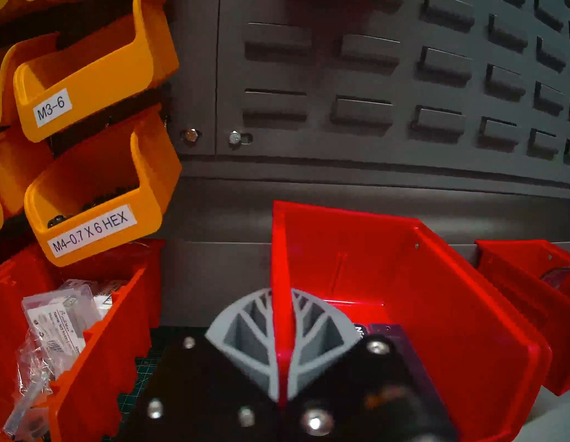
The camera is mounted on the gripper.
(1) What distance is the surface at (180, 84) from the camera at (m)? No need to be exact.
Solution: 0.19 meters
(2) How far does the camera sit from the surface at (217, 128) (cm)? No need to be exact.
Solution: 21 centimeters
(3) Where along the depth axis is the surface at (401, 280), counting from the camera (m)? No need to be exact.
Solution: 0.19 meters
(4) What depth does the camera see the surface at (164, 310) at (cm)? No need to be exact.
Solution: 22 centimeters
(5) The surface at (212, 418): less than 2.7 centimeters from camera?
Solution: no
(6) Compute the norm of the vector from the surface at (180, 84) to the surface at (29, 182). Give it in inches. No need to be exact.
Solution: 5 inches
